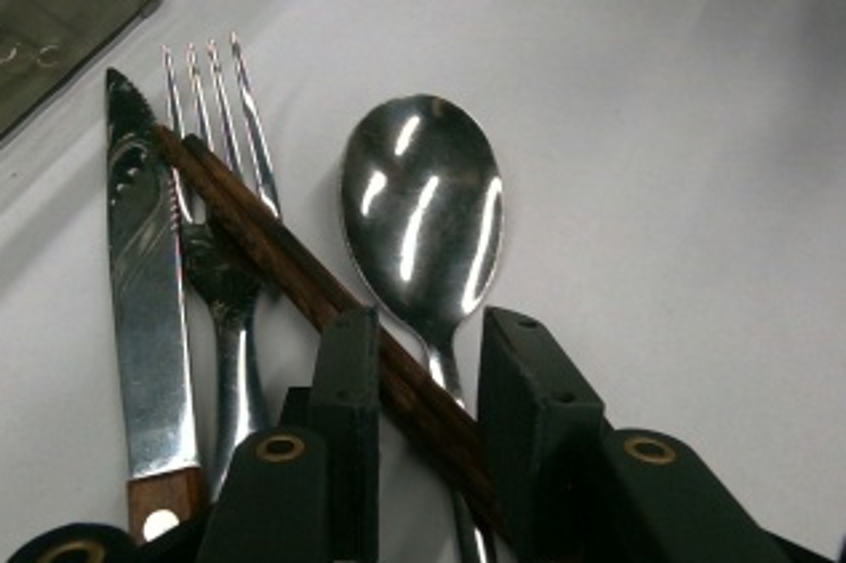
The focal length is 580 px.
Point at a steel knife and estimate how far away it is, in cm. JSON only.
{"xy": [169, 494], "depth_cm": 10.0}
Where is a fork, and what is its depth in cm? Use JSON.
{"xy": [220, 273], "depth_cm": 12.3}
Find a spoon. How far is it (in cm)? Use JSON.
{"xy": [420, 190], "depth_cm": 10.8}
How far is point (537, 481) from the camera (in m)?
0.073
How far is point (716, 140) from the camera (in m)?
0.147
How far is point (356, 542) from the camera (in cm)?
7.6
